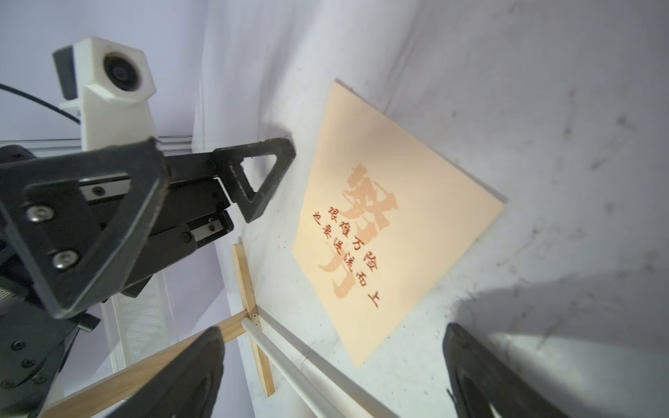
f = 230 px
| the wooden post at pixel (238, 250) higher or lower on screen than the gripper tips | higher |
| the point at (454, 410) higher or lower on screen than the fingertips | lower |
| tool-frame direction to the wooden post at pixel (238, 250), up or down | down |
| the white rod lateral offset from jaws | left: 0.020 m |
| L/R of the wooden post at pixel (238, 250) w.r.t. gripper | left |
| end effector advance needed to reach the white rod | 0.046 m |
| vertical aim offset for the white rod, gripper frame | down: 0.126 m |
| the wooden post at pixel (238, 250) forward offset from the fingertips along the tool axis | 0.228 m |
